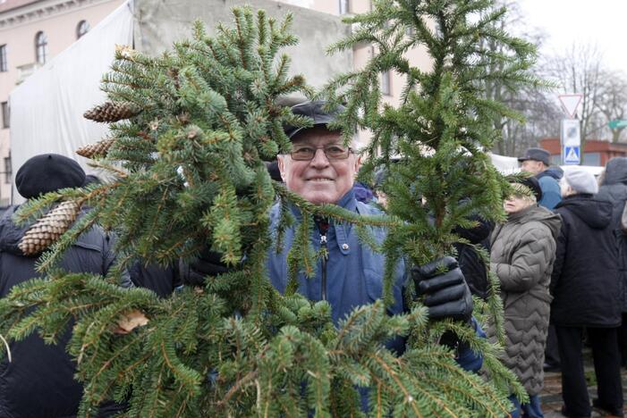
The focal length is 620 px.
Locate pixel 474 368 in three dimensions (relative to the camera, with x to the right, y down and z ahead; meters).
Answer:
(0.54, 0.53, 2.07)

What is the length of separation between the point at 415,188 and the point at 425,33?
1.64 ft

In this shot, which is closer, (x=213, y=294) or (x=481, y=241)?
(x=213, y=294)

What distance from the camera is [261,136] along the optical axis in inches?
63.2

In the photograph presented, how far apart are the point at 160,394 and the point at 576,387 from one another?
4.86 meters

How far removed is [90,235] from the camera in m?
3.13

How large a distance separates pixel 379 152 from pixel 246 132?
26.5 inches

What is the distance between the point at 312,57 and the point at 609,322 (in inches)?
145

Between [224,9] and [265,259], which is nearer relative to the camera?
[265,259]

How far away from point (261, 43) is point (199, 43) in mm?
176

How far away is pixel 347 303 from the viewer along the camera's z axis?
2461 millimetres

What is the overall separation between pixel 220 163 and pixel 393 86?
3.67 m

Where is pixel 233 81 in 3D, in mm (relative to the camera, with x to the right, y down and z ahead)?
(-209, -335, 1630)

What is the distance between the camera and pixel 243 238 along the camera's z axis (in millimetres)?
1583

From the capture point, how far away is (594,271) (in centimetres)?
553

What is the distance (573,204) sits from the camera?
223 inches

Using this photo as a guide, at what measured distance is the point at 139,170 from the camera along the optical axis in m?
1.61

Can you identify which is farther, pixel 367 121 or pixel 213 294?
pixel 367 121

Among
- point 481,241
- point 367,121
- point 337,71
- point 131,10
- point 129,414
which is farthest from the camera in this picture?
point 337,71

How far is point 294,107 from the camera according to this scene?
2229 mm

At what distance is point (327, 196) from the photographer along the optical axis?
2.43m

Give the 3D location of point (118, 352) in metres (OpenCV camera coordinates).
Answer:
(-0.47, 0.34, 1.49)

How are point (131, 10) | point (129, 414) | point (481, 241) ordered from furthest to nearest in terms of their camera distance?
point (131, 10) > point (481, 241) > point (129, 414)
